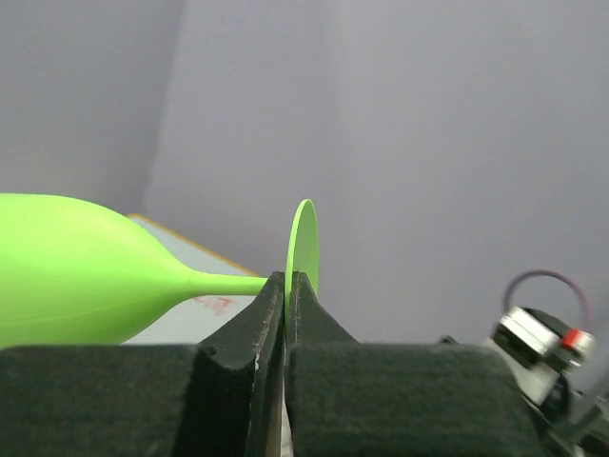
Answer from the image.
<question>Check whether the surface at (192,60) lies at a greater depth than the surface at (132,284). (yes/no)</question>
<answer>yes</answer>
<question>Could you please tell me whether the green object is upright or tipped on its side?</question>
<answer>The green object is tipped on its side, with its stem running horizontally.</answer>
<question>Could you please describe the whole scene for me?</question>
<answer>A bright green object shaped like a wine glass lies sideways, with its round foot at the dark gripper fingers in the foreground. Behind it are a pale panel with an orange-brown edge and a plain grey backdrop. On the right, there is some blurry black and white equipment with a red part and a curved cable.</answer>
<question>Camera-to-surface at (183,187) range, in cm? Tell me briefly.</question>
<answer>Estimated at 88.9 centimetres.</answer>
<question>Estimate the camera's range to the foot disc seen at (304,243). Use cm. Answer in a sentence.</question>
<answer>The camera is 16.8 centimetres from the foot disc seen at (304,243).</answer>
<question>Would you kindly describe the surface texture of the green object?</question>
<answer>Smooth and plain, without a pattern</answer>
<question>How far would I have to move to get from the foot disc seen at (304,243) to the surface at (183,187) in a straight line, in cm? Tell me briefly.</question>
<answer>Looks like 78.8 centimetres.</answer>
